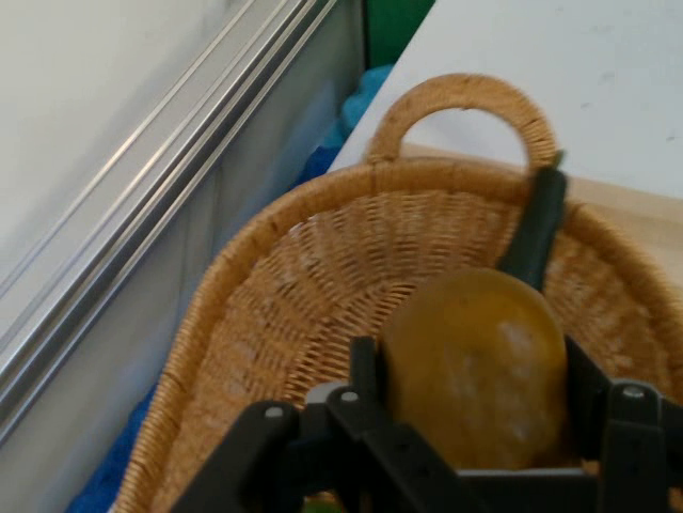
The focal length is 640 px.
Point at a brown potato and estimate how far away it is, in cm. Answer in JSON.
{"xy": [477, 367], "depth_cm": 15.3}
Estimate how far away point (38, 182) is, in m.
0.52
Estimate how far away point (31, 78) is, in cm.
49.3
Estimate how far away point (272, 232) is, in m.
0.38
